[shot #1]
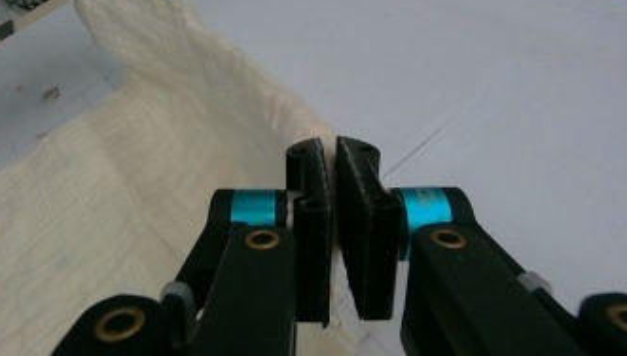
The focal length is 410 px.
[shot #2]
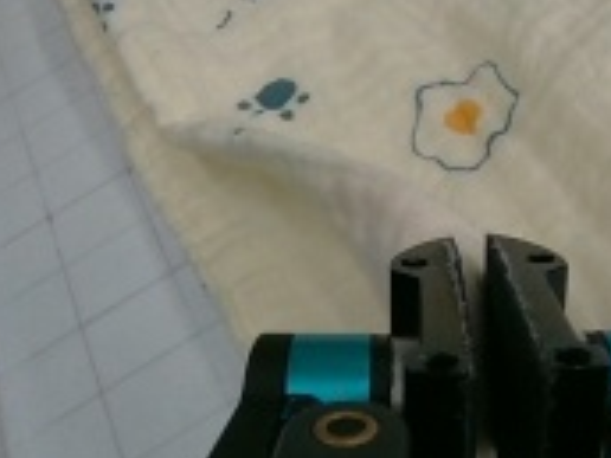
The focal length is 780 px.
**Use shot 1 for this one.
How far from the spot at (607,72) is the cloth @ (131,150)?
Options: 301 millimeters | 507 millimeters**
301 millimeters

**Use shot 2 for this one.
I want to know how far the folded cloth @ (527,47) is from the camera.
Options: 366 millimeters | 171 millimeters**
171 millimeters

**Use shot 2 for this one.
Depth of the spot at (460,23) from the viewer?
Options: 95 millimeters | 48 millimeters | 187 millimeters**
187 millimeters

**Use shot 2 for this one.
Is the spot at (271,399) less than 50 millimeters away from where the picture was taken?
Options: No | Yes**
No

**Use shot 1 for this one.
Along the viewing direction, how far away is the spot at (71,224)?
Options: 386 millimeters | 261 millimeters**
261 millimeters

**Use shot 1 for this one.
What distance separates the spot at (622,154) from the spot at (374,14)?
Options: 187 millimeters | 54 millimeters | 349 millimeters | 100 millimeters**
187 millimeters

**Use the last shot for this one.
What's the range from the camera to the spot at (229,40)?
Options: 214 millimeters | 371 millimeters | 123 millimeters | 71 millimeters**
214 millimeters

